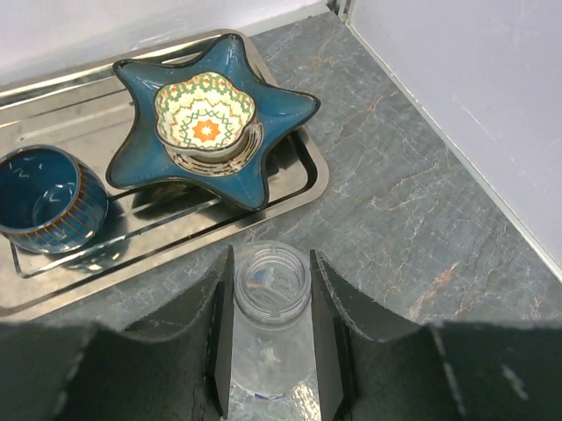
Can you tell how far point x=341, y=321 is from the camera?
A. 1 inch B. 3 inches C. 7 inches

B.

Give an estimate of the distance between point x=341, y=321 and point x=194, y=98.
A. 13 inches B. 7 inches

A.

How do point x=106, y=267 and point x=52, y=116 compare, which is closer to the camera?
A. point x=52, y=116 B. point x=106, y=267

B.

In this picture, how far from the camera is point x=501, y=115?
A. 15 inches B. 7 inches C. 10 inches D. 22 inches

A.

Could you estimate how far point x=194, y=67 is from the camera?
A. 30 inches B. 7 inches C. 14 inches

C.

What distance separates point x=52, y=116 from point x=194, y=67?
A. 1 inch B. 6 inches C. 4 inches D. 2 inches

B.

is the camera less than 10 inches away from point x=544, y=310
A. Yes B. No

B.

